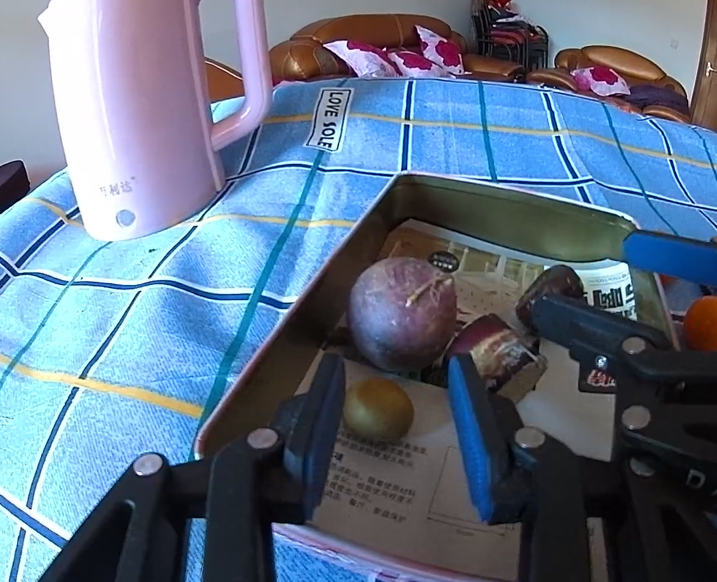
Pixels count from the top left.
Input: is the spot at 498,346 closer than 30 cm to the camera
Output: yes
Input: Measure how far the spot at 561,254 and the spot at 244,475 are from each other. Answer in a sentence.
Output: The distance is about 22.0 cm.
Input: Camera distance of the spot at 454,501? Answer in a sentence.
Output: It's 12.4 cm away.
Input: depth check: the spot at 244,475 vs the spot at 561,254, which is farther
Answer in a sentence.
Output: The spot at 561,254 is further away.
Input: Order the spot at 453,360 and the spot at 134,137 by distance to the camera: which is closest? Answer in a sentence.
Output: The spot at 453,360 is nearer the lens.
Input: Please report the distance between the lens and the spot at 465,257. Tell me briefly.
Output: Roughly 22.9 cm from the viewpoint.
